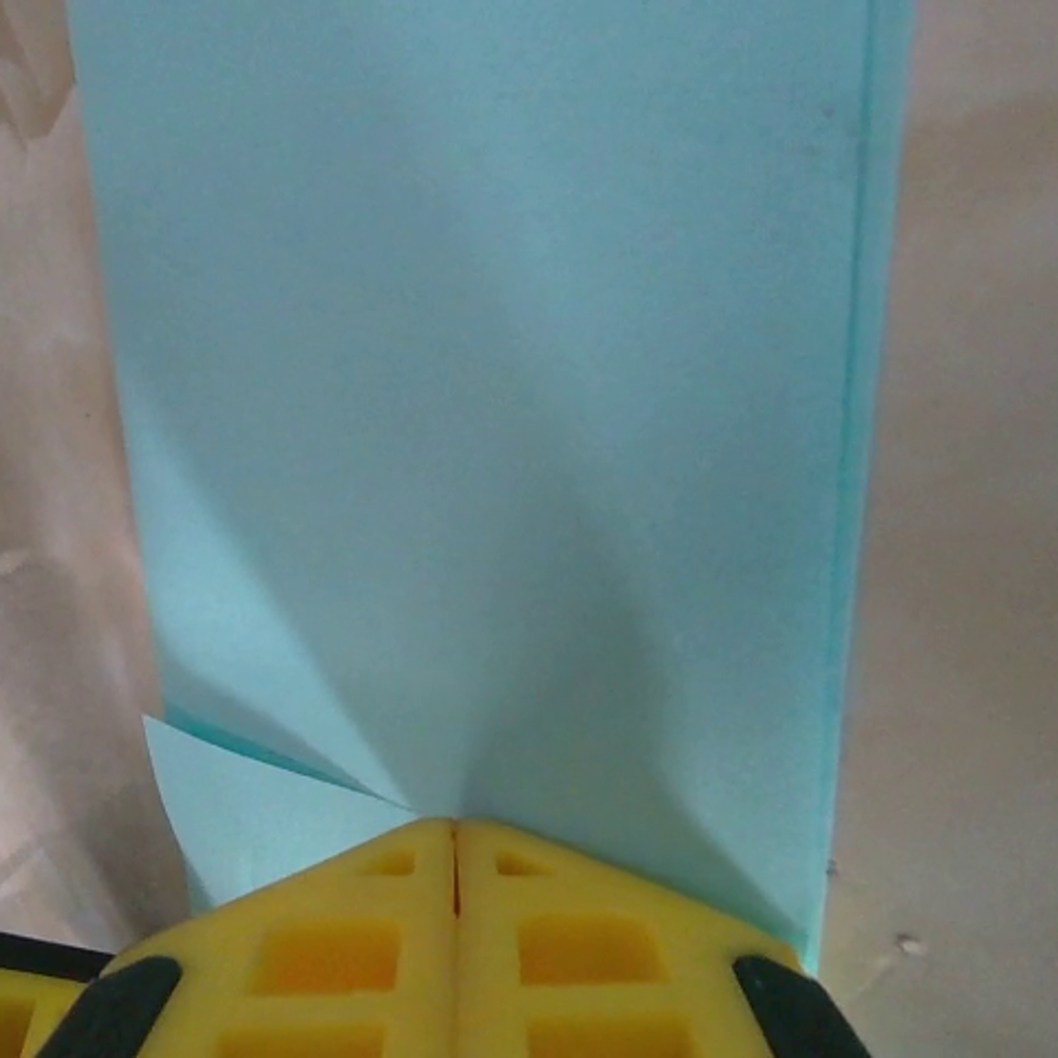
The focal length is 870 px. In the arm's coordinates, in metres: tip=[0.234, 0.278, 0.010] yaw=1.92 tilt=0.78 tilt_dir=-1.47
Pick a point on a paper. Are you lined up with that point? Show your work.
Paper: pixel (499, 292)
Going straight down, the gripper lands at: (464, 858)
Offset right in the picture ≈ 0.005 m
Offset up in the picture ≈ 0.059 m
Picture right, in the arm's axes = (cos(yaw), sin(yaw)) = (cos(1.92), sin(1.92)) = (-0.342, 0.940)
Picture up, in the arm's axes = (-sin(yaw), cos(yaw)) = (-0.940, -0.342)
Move = offset right × picture right + offset up × picture up = 0.005 × (-0.342, 0.940) + 0.059 × (-0.940, -0.342) = (-0.057, -0.015) m
New position = tip + move = (0.234, 0.278) + (-0.057, -0.015) = (0.177, 0.263) m
Length of the move = √((-0.057)² + (-0.015)²) = 0.059 m
Lined up (within 0.02 m)? 0.059 ≥ 0.02, so no
